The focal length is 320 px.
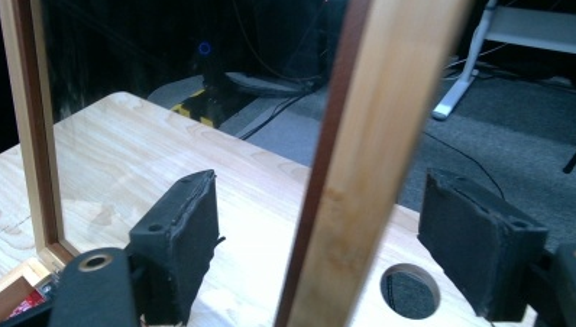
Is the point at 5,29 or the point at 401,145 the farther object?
the point at 5,29

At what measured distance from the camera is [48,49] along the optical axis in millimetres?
173

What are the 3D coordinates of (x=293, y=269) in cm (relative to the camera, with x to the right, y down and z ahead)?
(0.2, 3.4, 10.1)

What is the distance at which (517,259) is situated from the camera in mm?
68

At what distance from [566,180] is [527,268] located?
148.7 centimetres

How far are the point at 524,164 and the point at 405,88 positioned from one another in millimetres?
1483

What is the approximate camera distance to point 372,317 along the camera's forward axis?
0.838 feet

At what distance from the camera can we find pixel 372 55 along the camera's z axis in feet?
0.242

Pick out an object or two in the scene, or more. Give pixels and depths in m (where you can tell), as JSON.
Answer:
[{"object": "lid", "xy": [362, 158], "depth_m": 0.080}, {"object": "bench", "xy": [132, 158]}]

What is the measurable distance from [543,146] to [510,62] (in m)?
0.632

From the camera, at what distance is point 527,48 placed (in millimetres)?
1624

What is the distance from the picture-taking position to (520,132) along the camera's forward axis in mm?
1375

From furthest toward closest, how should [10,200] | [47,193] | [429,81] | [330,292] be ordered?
[10,200] → [47,193] → [330,292] → [429,81]

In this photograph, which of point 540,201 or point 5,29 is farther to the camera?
point 540,201

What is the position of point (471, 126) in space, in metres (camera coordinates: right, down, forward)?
(0.838, -0.169, 1.424)

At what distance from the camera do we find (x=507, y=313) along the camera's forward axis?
7.2 centimetres

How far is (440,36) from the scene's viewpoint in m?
0.066
